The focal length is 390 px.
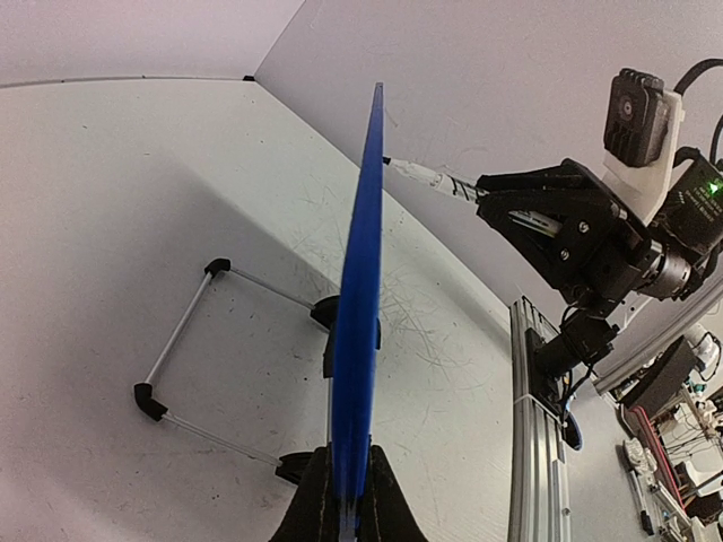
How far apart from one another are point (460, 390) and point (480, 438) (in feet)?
0.212

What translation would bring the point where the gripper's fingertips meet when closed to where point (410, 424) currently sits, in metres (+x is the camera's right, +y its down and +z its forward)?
(0.055, 0.099, 0.245)

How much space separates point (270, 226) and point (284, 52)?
21.12 inches

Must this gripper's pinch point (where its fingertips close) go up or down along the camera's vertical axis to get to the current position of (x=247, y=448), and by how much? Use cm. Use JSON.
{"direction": "down", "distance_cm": 7.1}

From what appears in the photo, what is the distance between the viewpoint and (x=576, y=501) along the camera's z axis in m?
0.401

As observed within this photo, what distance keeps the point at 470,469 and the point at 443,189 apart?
0.961 ft

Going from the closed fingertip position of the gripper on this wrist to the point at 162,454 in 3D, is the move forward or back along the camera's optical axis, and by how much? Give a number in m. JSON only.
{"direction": "forward", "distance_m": 0.096}

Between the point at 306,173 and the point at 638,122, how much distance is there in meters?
0.476

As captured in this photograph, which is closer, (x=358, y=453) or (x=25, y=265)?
(x=358, y=453)

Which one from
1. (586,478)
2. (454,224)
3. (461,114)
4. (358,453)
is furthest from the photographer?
(454,224)

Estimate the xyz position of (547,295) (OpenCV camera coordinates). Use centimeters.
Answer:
(40.4, 6.5, 72.6)

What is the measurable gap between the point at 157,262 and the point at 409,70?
0.605 m

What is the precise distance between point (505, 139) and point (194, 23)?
1.920ft

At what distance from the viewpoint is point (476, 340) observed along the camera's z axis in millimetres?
542

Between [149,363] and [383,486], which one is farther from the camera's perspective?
[149,363]

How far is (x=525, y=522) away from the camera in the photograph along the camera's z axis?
30.7 cm

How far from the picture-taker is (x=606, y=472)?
513mm

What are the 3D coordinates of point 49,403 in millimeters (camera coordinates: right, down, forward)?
(-173, 80, 162)

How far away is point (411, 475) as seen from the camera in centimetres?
29.2

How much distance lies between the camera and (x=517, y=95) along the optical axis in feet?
2.039

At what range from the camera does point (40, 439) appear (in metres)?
0.145

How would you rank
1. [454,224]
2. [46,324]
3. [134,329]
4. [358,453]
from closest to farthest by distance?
[358,453] → [46,324] → [134,329] → [454,224]

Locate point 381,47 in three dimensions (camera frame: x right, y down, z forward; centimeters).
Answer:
(5.8, -42.9, 68.1)

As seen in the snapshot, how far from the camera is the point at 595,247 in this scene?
0.638 feet

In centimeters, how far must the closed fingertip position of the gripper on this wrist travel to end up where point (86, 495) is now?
16.5

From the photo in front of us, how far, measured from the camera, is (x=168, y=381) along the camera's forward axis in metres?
0.226

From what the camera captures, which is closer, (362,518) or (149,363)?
(362,518)
